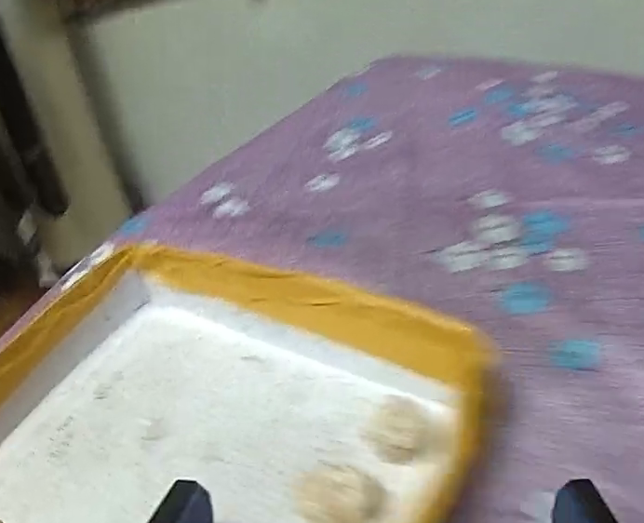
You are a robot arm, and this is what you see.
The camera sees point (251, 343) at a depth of 28.2 cm.
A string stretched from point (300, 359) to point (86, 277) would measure 12.8 cm.
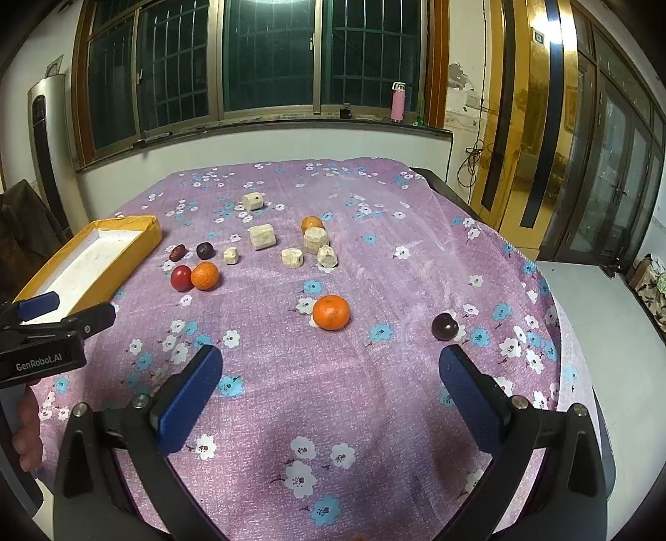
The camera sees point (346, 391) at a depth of 18.4 cm.
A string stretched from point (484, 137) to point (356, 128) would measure 75.8 cm.
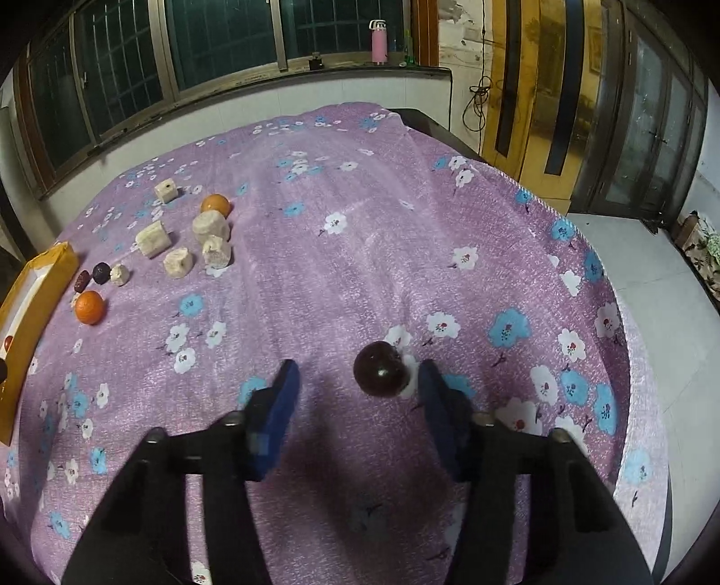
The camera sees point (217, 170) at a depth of 36.0 cm.
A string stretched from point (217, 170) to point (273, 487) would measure 42.4 cm.
